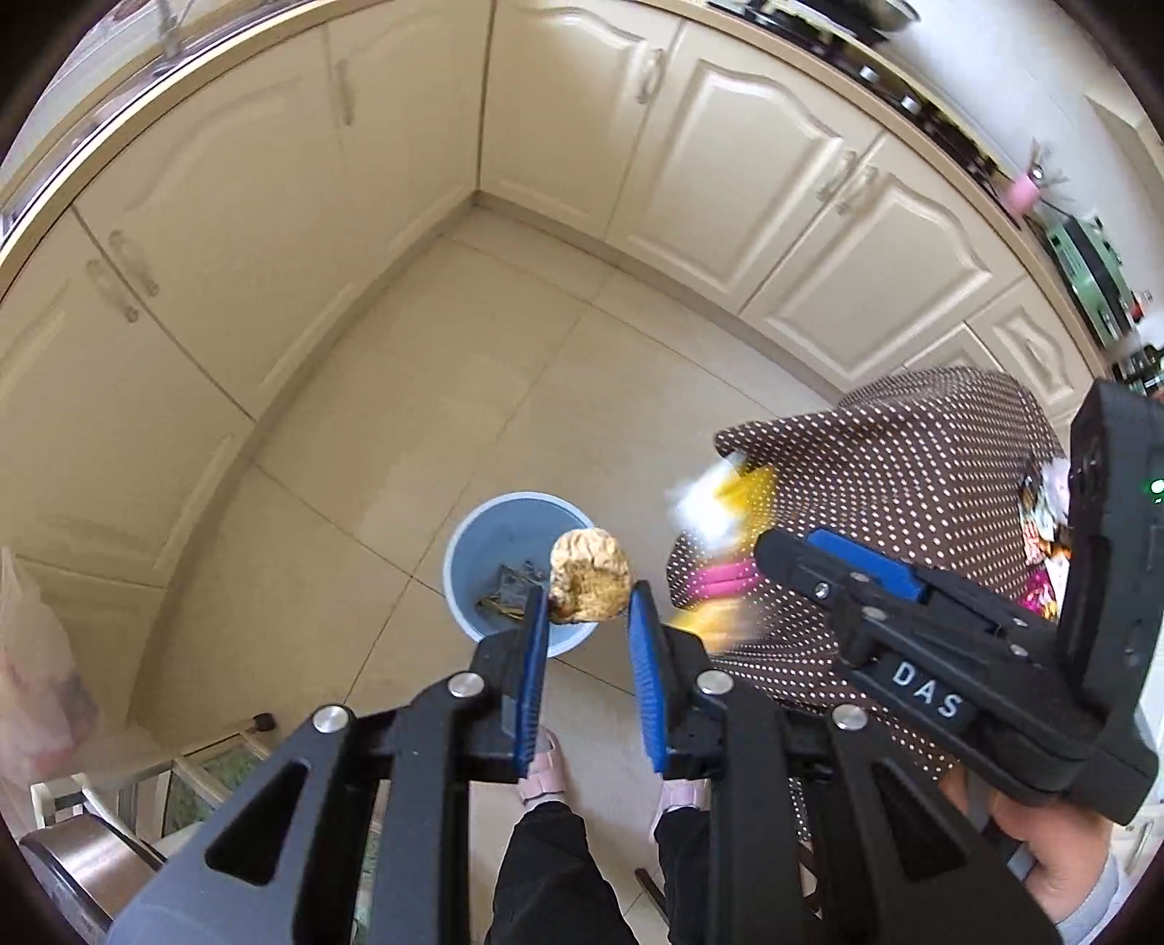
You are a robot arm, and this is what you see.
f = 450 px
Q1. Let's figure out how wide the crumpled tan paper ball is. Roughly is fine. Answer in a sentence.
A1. The estimated width of the crumpled tan paper ball is 2 cm.

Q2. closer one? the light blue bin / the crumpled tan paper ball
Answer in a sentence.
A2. Out of the light blue bin and the crumpled tan paper ball, closest to the camera is the crumpled tan paper ball.

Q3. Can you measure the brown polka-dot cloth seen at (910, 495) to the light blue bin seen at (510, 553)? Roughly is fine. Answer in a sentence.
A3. From the brown polka-dot cloth to the light blue bin it is 64 cm.

